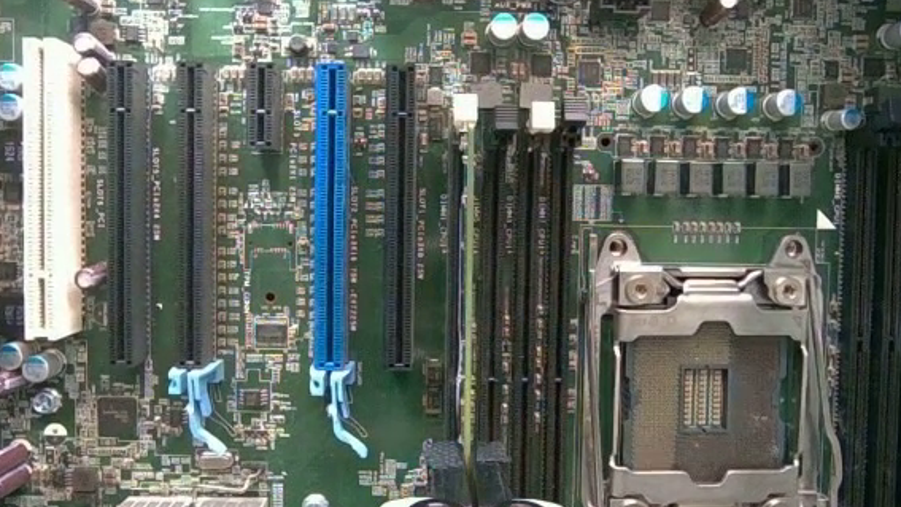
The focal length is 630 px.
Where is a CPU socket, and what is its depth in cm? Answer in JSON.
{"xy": [714, 387], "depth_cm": 19.6}
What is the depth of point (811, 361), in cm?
19.7
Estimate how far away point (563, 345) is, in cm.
19.4
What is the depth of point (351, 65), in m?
0.193
